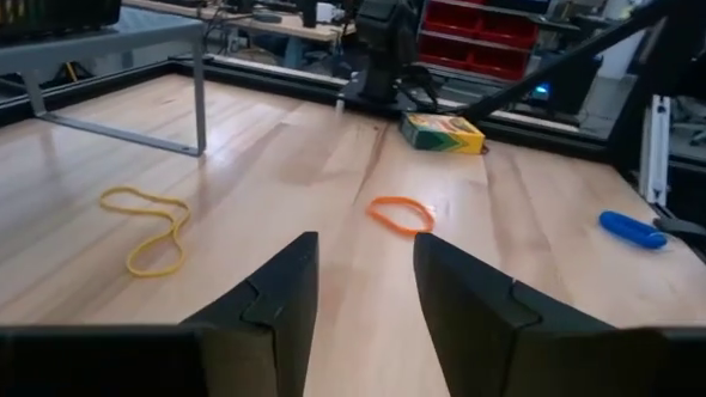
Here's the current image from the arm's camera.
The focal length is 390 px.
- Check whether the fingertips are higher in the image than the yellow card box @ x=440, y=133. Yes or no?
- no
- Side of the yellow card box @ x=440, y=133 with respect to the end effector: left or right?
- right
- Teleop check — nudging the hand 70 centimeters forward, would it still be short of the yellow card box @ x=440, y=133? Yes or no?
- no
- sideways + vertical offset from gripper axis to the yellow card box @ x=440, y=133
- right 13.0 centimeters, down 5.4 centimeters
